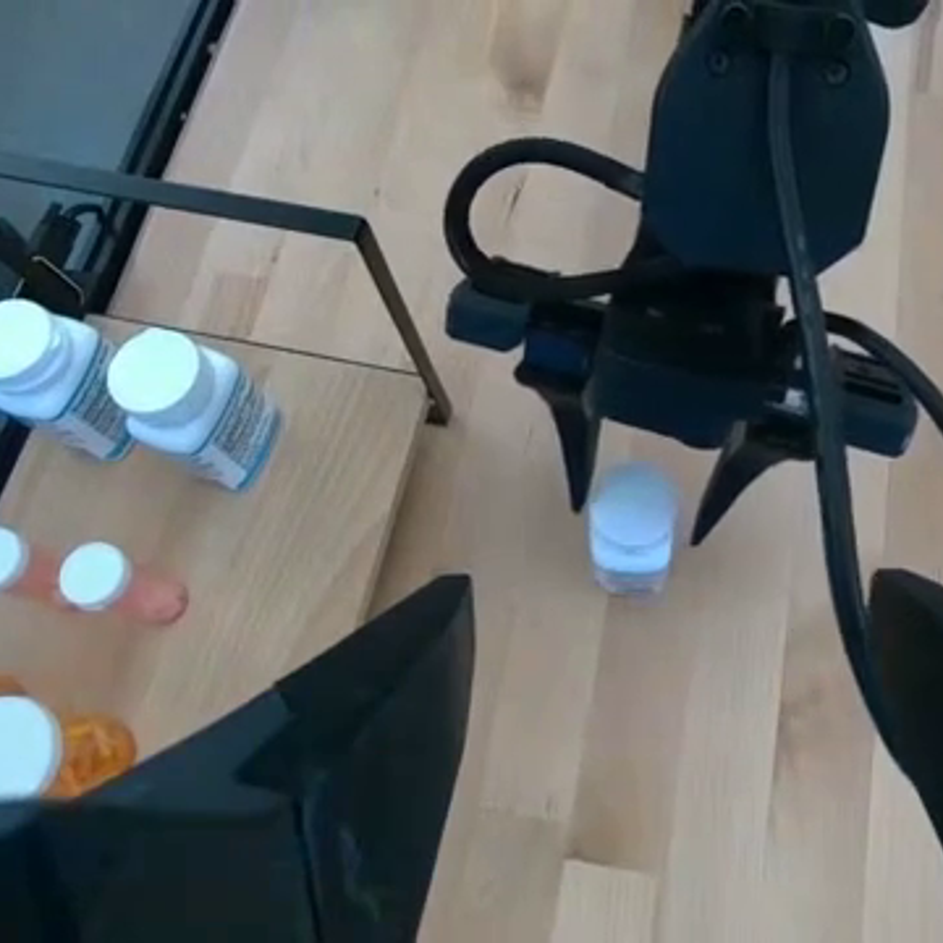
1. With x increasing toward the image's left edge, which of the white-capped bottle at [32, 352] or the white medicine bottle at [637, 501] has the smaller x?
the white medicine bottle
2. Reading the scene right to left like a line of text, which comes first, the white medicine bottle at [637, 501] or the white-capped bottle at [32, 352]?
the white medicine bottle
